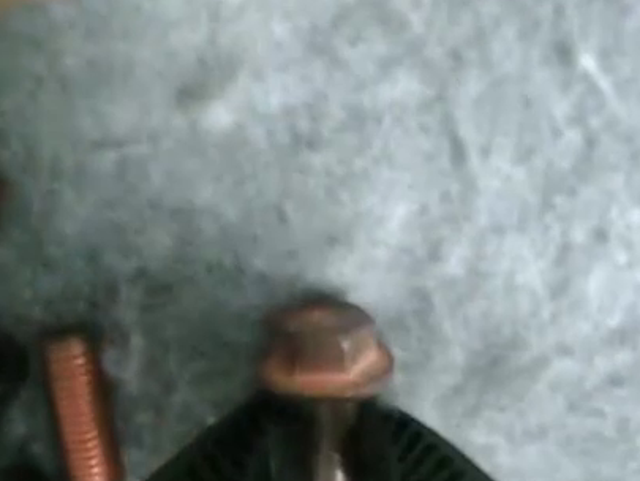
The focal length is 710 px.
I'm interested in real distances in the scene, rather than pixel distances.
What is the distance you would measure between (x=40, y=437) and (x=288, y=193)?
6.3 cm

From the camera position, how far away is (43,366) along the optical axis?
11.9cm

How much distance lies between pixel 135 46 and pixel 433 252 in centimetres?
5.3

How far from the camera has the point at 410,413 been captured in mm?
114

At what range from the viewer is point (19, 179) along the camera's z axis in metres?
0.116

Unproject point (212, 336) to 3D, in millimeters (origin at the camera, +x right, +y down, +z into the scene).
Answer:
(-18, 16, 117)

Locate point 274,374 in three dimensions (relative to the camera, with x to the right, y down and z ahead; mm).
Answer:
(-7, 20, 107)

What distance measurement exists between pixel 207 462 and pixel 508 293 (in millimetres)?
51

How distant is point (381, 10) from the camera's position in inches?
3.98

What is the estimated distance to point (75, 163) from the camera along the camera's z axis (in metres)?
0.114

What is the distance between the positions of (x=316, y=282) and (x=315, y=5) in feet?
0.133

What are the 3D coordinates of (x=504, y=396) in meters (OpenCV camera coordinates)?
(0.030, 0.025, 0.111)

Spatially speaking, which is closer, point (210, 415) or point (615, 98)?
point (615, 98)

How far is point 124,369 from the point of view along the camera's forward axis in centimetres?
12.2

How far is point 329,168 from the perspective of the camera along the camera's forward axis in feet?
0.353

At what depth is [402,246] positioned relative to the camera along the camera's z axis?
108 mm

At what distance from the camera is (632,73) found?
9.7 cm

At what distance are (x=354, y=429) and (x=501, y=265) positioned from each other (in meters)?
0.034

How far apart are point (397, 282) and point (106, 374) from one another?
0.171 ft
